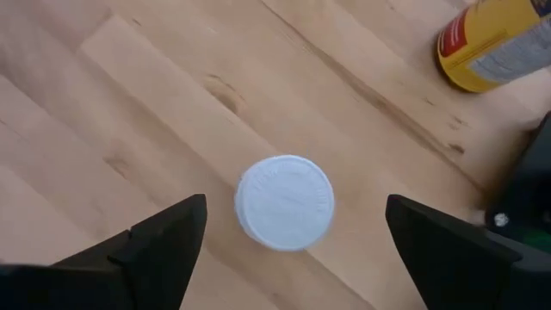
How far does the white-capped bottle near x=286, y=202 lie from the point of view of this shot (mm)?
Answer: 125 mm
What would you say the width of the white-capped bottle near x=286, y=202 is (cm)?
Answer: 4.7 cm
